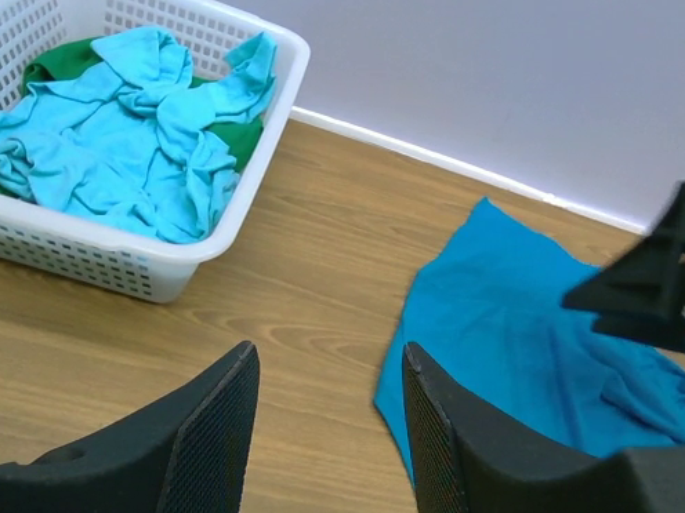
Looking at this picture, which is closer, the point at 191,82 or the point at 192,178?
the point at 192,178

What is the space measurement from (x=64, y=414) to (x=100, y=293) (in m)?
0.103

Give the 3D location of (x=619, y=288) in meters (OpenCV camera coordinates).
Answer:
(0.202, 0.024, 0.388)

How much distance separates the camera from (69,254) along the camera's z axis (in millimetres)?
372

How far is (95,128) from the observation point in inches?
19.61

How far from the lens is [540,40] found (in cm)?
58.8

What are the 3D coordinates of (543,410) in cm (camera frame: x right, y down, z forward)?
(17.7, 13.5, 46.4)

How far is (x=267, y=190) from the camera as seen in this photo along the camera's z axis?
557mm

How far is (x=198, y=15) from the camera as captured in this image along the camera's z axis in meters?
0.566

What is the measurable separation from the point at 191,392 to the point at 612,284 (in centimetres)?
37.0

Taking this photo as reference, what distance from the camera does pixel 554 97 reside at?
631mm

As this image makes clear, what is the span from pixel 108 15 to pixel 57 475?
2.015ft

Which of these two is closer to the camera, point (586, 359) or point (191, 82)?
point (586, 359)

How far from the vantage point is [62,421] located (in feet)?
1.137

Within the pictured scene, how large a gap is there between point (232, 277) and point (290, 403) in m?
0.126

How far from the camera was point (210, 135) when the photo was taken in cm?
50.7

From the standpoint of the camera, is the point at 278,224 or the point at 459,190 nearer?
the point at 278,224

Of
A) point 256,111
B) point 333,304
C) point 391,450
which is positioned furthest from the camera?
point 256,111

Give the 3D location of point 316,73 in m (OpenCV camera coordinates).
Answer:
(-0.030, -0.215, 0.649)

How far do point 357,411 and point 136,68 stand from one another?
15.45 inches

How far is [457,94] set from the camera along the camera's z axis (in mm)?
644

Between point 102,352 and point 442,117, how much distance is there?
471 millimetres

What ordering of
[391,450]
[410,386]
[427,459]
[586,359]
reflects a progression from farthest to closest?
1. [586,359]
2. [391,450]
3. [410,386]
4. [427,459]
